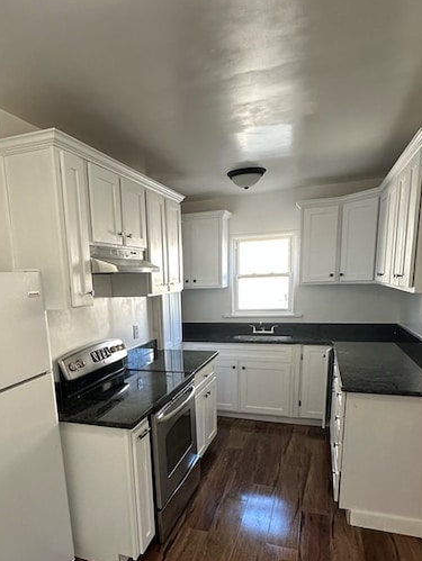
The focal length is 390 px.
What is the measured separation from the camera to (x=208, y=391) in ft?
10.8

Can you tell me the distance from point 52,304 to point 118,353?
2.90ft

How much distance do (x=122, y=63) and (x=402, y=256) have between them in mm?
2030

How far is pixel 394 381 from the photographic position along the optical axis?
2571mm

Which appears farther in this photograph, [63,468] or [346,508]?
[346,508]

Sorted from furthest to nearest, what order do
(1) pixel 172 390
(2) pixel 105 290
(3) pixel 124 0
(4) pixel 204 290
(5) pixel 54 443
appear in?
(4) pixel 204 290 > (2) pixel 105 290 > (1) pixel 172 390 > (5) pixel 54 443 > (3) pixel 124 0

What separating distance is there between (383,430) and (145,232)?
214 cm

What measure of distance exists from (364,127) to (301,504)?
8.55ft

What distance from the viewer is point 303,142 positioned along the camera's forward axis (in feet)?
10.5

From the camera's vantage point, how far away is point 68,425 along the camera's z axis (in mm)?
1952

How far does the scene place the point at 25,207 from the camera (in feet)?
6.74

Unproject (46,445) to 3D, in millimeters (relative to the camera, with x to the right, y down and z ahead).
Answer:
(-839, 842, 1749)

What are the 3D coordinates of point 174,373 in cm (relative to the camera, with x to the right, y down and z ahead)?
(-28, 71, 280)

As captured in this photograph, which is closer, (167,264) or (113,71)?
(113,71)

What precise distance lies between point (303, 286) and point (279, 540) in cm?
284

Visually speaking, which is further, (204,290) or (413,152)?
(204,290)

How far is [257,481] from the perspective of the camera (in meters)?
2.87

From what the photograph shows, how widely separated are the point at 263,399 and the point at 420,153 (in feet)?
8.39

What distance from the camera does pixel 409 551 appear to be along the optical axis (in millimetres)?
2176

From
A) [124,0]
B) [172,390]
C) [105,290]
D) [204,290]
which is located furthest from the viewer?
[204,290]

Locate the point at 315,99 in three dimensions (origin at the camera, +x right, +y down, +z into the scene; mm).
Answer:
(538, -942, 2476)

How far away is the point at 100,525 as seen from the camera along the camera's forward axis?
1.90m

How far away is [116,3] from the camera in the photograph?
4.93ft
